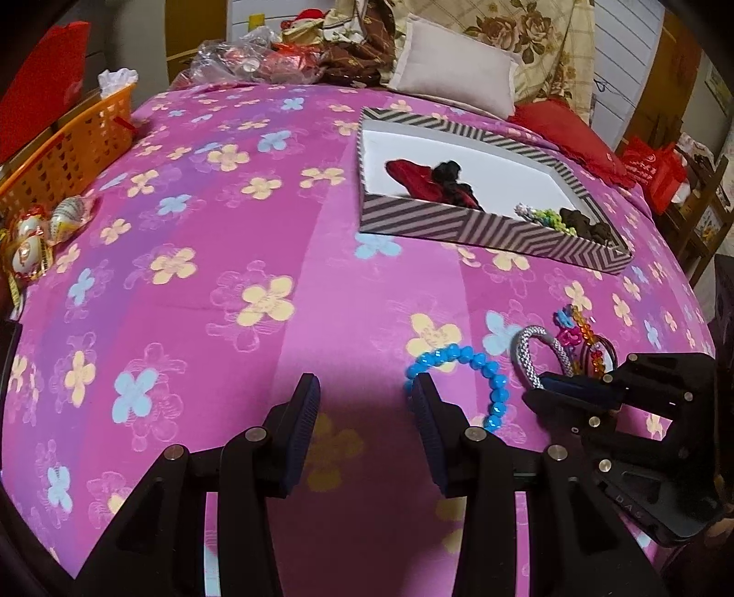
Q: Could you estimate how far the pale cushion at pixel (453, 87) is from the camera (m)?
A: 0.614 m.
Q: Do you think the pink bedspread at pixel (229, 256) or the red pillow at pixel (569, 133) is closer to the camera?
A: The pink bedspread.
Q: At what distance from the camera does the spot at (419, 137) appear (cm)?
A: 33.8 cm.
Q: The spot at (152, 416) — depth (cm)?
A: 11.7 cm.
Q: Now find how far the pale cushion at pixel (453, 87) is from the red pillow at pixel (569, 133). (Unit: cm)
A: 36.0 cm.
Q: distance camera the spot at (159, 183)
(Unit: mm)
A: 225 mm.
